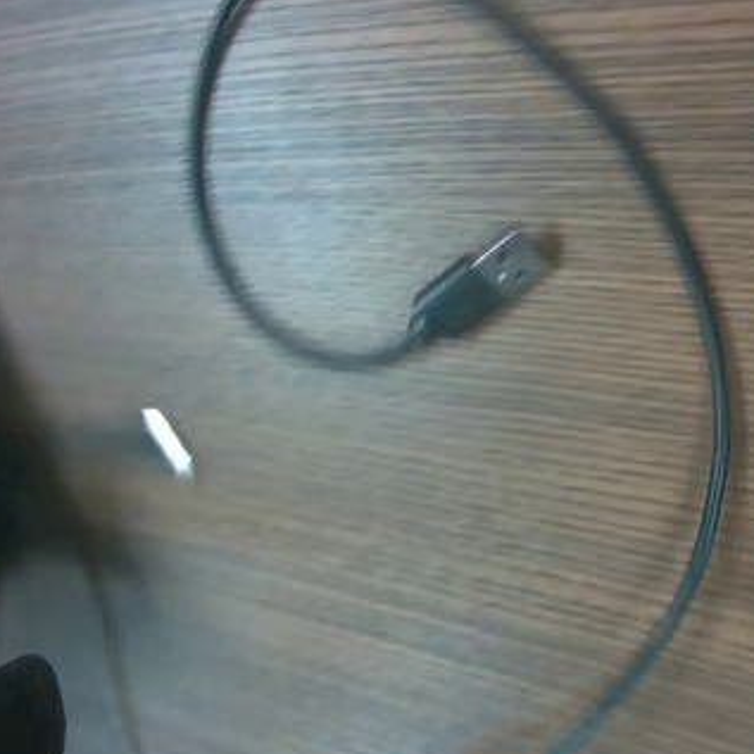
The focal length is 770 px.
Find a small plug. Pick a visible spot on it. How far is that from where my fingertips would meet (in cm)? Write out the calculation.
Where the fingertips would meet: at (435, 699), depth ≈ 9.5 cm
Small plug: at (479, 286), depth ≈ 18.4 cm
Ahead = object depth - fingertip depth = 18.4 - 9.5 = 8.9 cm
Right of the fingertips ≈ 1.0 cm
Down from the fingertips ≈ -6.6 cm
Total distance = √(ahead² + right² + down²) = √(8.9² + 1.0² + (-6.6)²) = 11.1 cm
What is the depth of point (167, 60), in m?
0.21
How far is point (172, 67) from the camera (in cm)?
21.0
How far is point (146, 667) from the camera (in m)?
0.25
